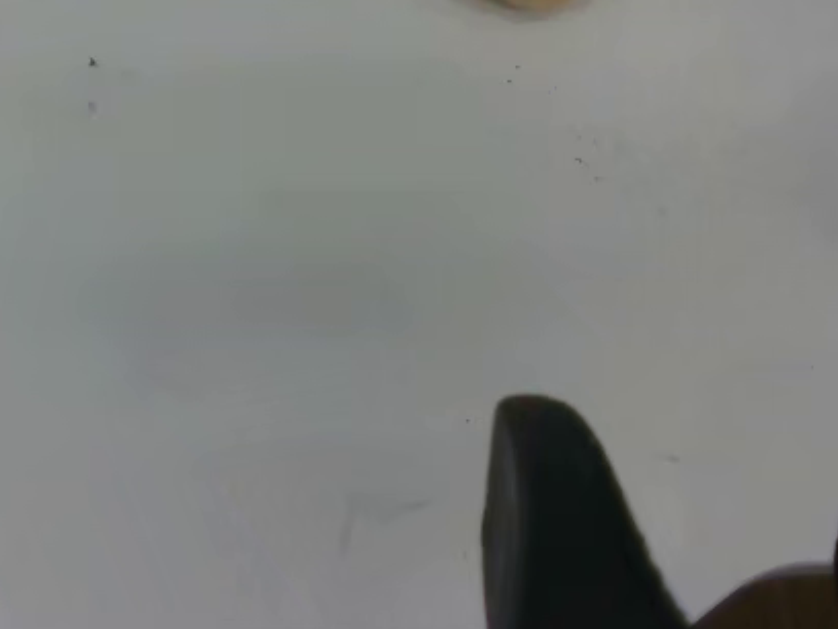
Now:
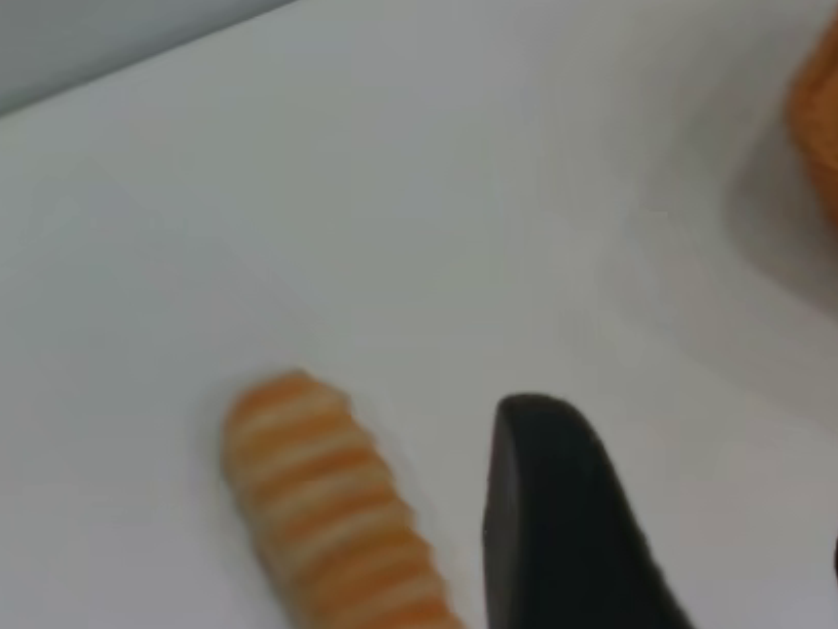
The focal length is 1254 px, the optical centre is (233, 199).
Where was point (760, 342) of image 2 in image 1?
out of view
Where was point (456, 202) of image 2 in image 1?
out of view
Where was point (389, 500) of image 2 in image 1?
out of view
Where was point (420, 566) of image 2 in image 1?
out of view
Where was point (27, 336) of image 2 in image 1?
out of view
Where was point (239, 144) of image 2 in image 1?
out of view
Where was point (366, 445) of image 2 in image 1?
out of view
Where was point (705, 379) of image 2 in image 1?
out of view
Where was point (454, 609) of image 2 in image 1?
out of view
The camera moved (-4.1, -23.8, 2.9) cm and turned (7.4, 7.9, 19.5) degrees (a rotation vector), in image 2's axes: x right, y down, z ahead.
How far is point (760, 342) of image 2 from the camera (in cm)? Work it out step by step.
Match in image 1: out of view, so can't triangulate
Depth ≈ 56.6 cm
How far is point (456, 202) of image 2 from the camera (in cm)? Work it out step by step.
Match in image 1: out of view, so can't triangulate
Depth ≈ 62.4 cm
